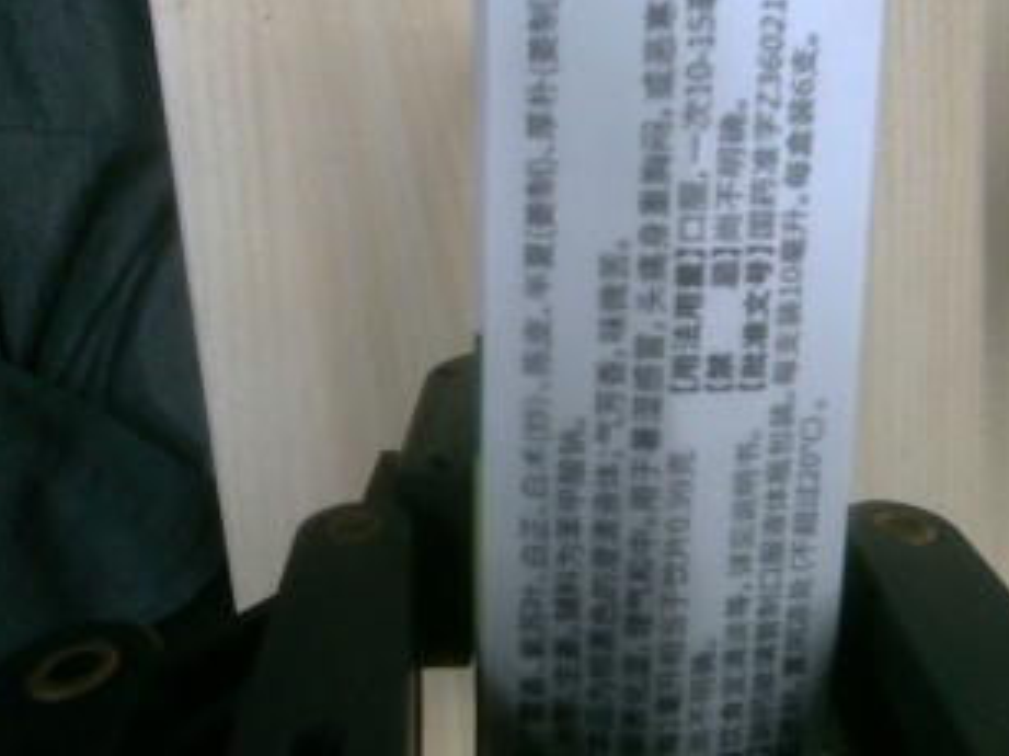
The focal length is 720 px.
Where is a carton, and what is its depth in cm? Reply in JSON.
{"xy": [668, 346], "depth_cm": 5.9}
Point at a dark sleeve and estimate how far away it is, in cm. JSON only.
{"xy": [4, 461], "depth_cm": 21.0}
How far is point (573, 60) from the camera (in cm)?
5.5
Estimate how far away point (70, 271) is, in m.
0.227
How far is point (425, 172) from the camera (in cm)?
13.6
